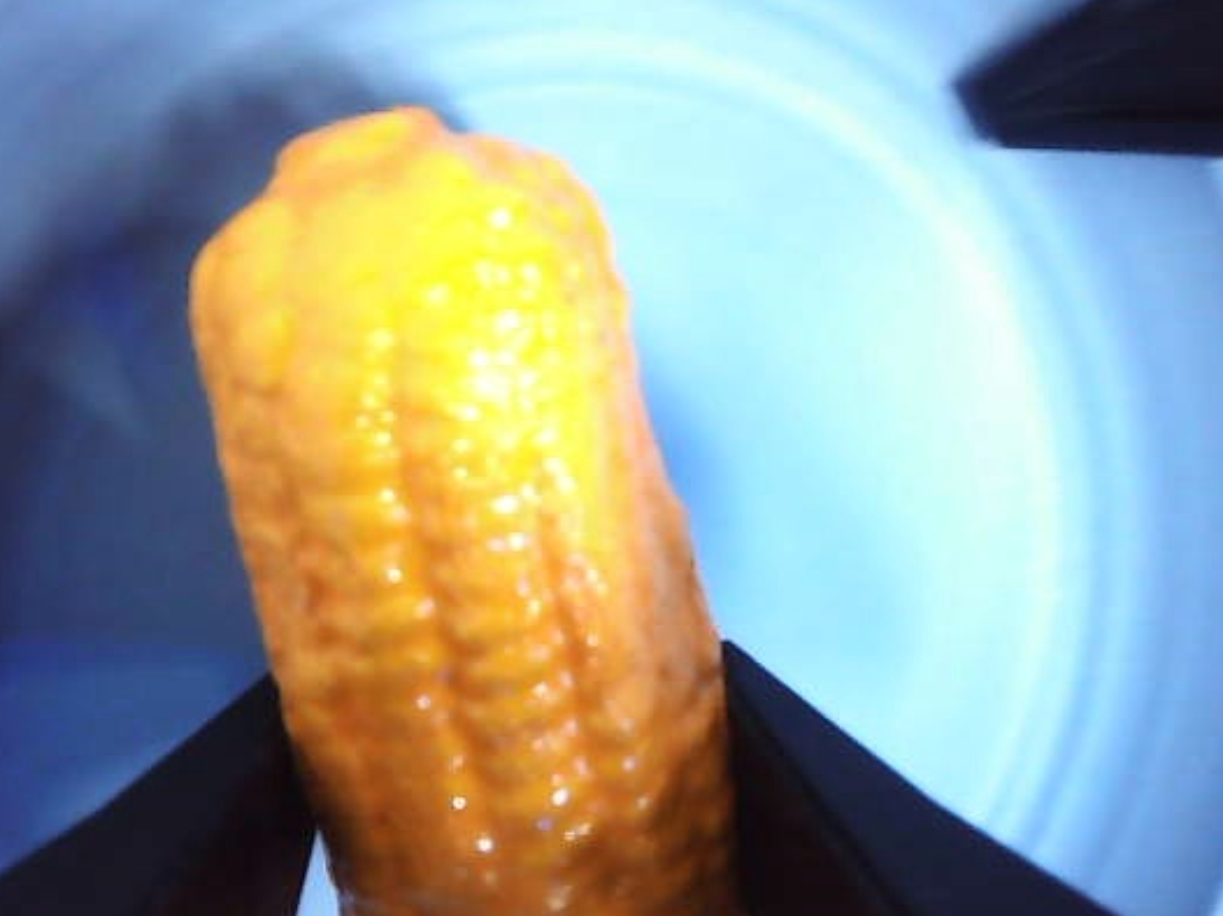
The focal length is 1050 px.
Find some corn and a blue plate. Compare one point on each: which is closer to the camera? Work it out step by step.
Corn: pixel (470, 656), depth ≈ 9.1 cm
Blue plate: pixel (970, 447), depth ≈ 17.8 cm
Depths: 9.1 < 17.8
Closer: corn
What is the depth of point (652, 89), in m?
0.16
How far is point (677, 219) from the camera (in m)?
0.16
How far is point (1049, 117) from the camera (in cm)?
14.8
